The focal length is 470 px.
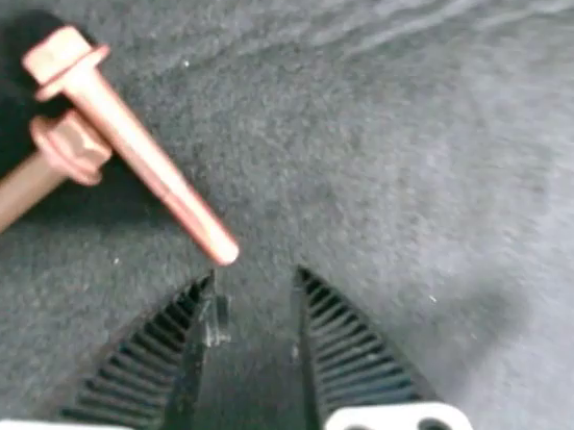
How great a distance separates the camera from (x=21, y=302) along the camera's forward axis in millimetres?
138

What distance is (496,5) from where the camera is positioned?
161 millimetres

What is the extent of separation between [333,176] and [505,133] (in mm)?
67

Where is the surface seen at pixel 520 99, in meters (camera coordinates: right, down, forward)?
(0.083, -0.041, 0.175)

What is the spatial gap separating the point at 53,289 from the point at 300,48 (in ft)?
0.345

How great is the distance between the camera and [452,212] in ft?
0.599

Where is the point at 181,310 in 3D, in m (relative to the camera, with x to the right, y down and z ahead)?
(-0.025, 0.022, 0.109)

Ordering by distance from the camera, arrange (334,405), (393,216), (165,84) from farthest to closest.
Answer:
(393,216), (165,84), (334,405)

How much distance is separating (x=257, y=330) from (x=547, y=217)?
124 mm

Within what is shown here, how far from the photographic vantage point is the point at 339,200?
16.9 cm

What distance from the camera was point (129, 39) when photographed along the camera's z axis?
0.130 m

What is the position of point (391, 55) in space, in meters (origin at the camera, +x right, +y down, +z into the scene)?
(0.034, -0.052, 0.158)

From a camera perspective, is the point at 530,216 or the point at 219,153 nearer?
the point at 219,153

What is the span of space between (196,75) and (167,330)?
3.01 inches

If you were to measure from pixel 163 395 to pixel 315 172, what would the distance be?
9.6 centimetres

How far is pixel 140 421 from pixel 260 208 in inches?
3.61

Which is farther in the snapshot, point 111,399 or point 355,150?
point 355,150

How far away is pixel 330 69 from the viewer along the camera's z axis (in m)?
0.153

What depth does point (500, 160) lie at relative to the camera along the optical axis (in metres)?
0.181

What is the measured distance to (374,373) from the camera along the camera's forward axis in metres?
0.089

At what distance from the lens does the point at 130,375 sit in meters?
0.088

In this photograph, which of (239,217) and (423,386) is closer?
(423,386)

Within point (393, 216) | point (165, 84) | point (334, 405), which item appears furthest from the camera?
point (393, 216)
